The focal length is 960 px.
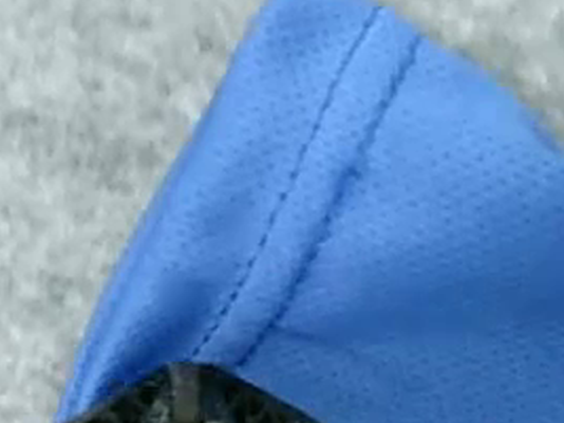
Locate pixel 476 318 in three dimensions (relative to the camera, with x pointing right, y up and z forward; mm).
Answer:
(23, -13, 116)

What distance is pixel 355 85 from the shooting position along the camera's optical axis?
0.11 meters

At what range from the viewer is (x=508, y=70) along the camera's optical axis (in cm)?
11.7

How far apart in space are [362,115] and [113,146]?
3.0cm

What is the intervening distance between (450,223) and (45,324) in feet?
0.17

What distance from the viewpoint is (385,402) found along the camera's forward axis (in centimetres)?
11.8

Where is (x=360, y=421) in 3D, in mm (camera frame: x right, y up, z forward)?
(10, -26, 118)

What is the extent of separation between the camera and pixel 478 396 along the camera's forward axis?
11.8cm

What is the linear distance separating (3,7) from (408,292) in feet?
0.19

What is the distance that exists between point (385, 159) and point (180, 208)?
24 millimetres

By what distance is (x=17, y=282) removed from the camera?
11.7 centimetres

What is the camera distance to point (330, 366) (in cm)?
11.8

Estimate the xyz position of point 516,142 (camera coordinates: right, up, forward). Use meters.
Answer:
(0.026, 0.008, 0.110)

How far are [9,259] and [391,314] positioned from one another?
0.154ft

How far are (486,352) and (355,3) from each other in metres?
0.04

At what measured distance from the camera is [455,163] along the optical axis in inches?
4.34

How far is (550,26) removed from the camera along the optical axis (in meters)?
0.12

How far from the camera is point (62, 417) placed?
0.12 meters
